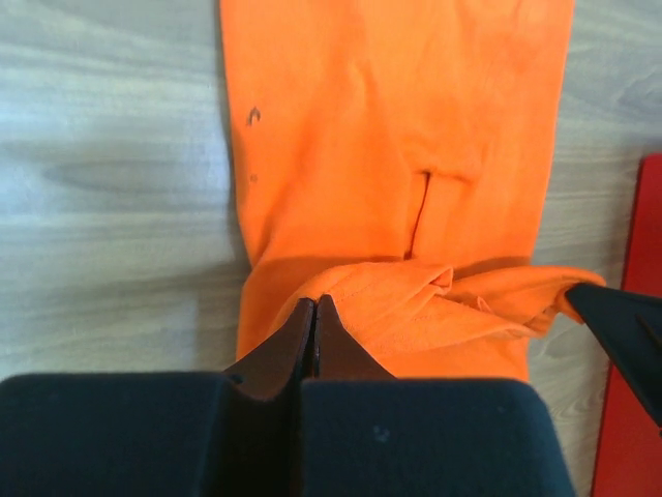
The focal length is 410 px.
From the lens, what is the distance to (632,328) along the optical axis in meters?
0.21

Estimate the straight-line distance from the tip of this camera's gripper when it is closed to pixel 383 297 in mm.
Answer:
36

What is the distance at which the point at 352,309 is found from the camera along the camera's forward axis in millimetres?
169

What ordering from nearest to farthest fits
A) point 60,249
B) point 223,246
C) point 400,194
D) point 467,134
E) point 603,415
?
point 60,249 < point 223,246 < point 400,194 < point 467,134 < point 603,415

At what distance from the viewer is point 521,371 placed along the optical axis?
0.27 metres

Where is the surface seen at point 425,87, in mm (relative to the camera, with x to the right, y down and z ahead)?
(49, -88, 213)

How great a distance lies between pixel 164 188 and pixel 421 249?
5.36 inches

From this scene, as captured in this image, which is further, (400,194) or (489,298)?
(489,298)

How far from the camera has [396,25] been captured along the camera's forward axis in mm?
201

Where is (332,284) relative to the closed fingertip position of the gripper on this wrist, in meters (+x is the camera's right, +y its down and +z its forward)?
(0.006, -0.006, 0.018)

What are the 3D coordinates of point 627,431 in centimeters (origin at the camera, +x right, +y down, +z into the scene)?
(27.3, 16.5, 37.2)

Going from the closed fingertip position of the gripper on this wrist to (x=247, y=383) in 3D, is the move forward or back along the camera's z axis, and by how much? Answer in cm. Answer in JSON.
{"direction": "back", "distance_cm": 7.7}

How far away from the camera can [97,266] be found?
16.2cm

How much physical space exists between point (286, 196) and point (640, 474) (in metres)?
0.41

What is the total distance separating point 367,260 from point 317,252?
1.18 inches

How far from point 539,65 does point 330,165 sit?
0.17 metres

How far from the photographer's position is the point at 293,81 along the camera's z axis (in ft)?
0.60

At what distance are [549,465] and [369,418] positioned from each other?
0.53 inches

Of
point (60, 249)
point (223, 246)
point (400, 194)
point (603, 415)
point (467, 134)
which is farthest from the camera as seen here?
point (603, 415)

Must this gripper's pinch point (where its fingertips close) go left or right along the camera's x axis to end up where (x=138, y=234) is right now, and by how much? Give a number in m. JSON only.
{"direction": "left", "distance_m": 0.075}

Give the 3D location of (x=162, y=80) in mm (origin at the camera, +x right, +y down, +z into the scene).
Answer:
(-69, -70, 162)

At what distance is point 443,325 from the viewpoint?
19.1 centimetres

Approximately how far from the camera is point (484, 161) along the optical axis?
0.799ft

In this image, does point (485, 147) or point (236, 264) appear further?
point (485, 147)

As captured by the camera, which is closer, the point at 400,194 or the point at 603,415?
the point at 400,194

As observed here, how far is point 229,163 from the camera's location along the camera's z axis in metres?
0.18
